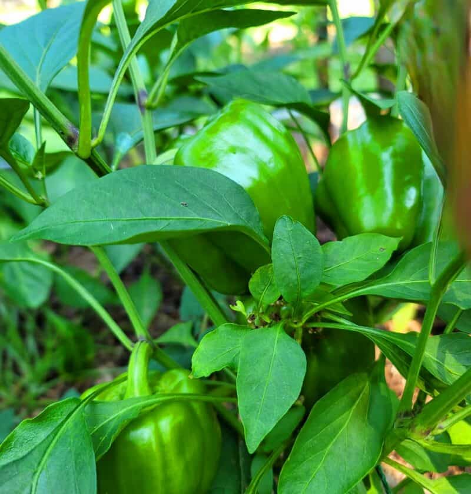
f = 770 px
### which one is more distant the pepper stem at (139,370) or the spot at (458,3)
The pepper stem at (139,370)

### Depth comparison between the young pepper at (258,175) and the green stem at (428,326): which is farther?
The young pepper

### How far is the large green leaf at (148,207) from me, looking through this camera? (in centimetres)
About 31.8 cm

### Which object, the spot at (330,183) or the spot at (72,215), has more distance to the camera?
The spot at (330,183)

### Roughly how far is the green stem at (428,326) from the young pepper at (258,175) in the actual scene? (in centimetres)
About 11.7 cm

### How far does the camera sit from the spot at (226,162)? (in centimetres)
About 37.3 cm

### Work out how far the large green leaf at (148,207) is from the pepper stem at (139,370). (in centimetres)
About 10.2 cm

